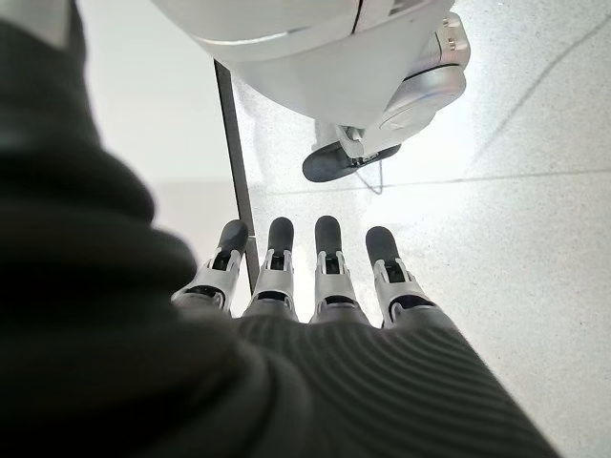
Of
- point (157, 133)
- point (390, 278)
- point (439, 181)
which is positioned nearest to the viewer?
point (390, 278)

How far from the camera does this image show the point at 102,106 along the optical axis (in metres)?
0.314

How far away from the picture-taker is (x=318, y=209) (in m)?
0.607

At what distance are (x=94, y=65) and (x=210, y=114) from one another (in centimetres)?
20.4

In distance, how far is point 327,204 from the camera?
60.3cm

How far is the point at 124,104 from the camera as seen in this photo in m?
0.339

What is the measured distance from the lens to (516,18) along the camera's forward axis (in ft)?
1.486

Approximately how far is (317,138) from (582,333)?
2.118 feet

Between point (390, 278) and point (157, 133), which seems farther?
point (157, 133)

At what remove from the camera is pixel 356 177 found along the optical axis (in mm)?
579

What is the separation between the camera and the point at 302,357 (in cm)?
6.2

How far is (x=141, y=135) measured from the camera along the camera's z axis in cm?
36.0

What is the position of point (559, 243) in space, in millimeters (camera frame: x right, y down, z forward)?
(508, 21, 518)

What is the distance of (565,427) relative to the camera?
60.4 centimetres

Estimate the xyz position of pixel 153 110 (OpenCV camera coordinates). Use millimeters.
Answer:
(-172, -163, 380)

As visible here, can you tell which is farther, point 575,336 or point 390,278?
point 575,336

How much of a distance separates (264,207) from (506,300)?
52.2cm

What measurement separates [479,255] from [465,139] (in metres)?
0.224

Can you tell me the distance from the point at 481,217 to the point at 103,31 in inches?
25.65

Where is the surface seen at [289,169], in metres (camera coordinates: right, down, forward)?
(0.016, -0.133, 0.598)

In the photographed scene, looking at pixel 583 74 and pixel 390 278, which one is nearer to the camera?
pixel 390 278

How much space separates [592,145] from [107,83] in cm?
73.4

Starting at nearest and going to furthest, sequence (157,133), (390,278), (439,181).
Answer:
(390,278) < (157,133) < (439,181)
